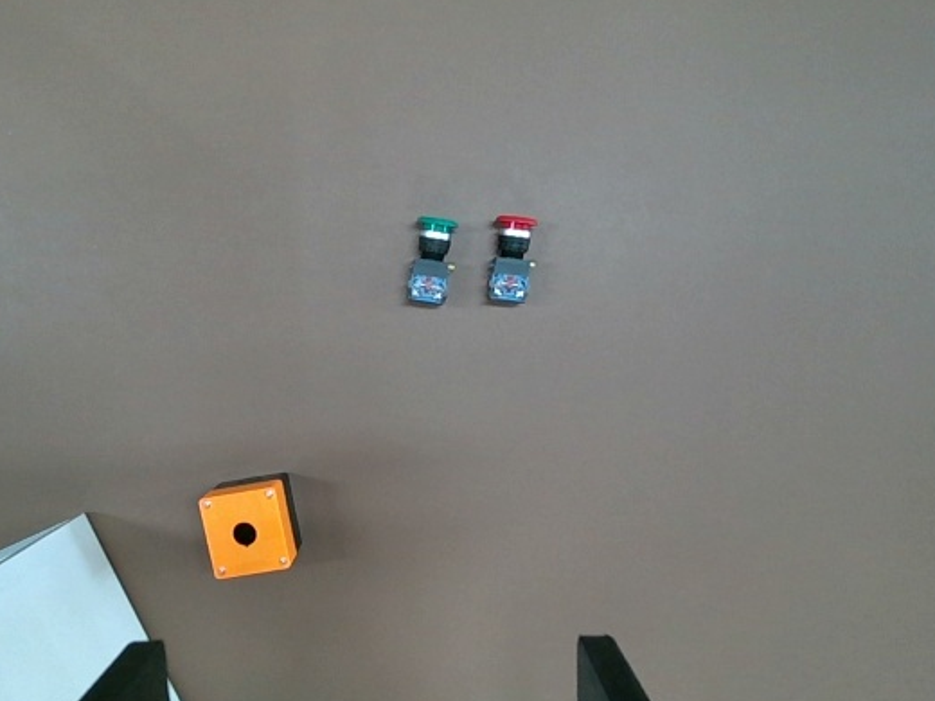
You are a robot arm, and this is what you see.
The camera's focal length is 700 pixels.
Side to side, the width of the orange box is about 0.083 m.
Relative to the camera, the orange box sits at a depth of 0.635 m.
